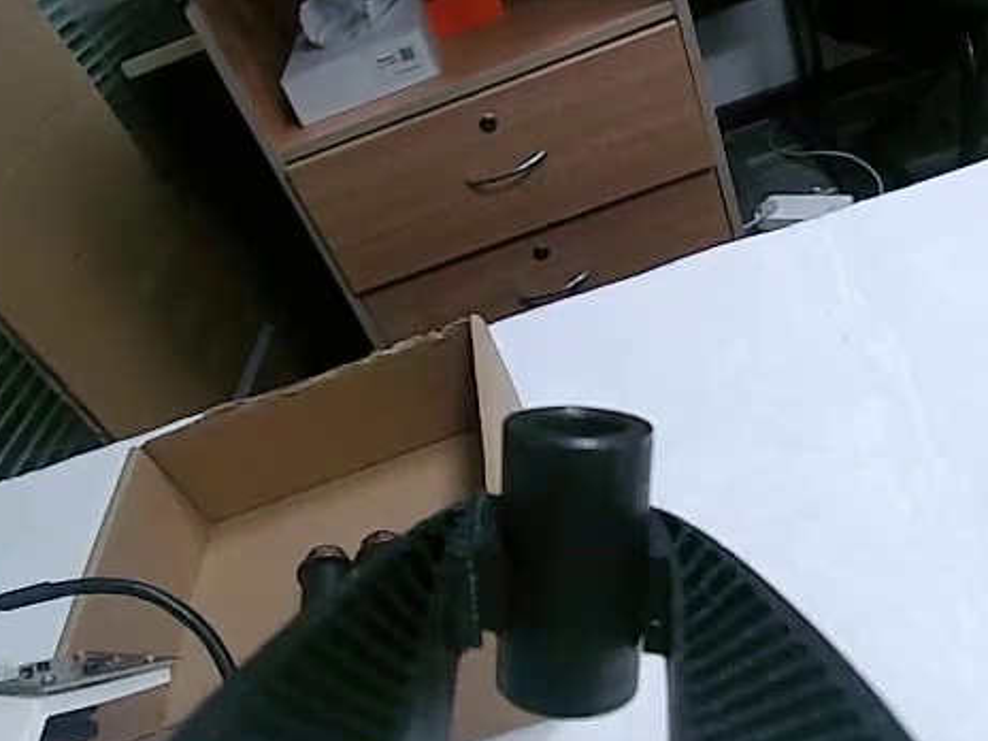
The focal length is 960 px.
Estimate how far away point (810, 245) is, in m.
0.394
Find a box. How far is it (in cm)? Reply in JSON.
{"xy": [328, 79], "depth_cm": 97.2}
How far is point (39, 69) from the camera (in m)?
0.997
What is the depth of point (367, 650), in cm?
10.2
